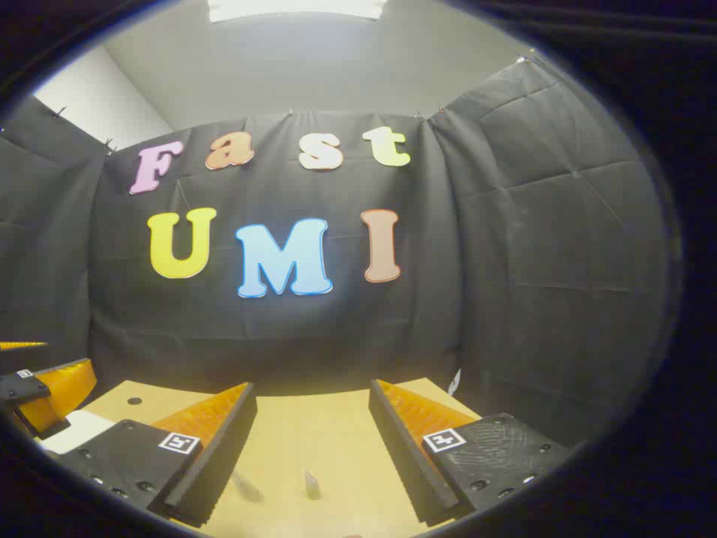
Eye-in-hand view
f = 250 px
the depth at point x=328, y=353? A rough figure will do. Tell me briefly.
About 84 centimetres.
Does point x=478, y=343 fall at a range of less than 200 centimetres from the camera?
Yes
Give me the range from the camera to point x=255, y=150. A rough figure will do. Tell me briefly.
Roughly 98 centimetres from the viewpoint.
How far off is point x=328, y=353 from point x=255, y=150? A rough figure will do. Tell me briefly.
Best guess: 111 centimetres.
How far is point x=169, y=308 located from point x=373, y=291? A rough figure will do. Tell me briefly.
About 84 centimetres.
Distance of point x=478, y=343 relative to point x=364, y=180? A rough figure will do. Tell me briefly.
Looks like 96 centimetres.
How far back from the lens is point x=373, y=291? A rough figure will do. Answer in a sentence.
That's 93 centimetres.
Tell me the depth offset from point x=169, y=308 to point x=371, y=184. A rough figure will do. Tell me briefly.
Around 32 centimetres deeper.
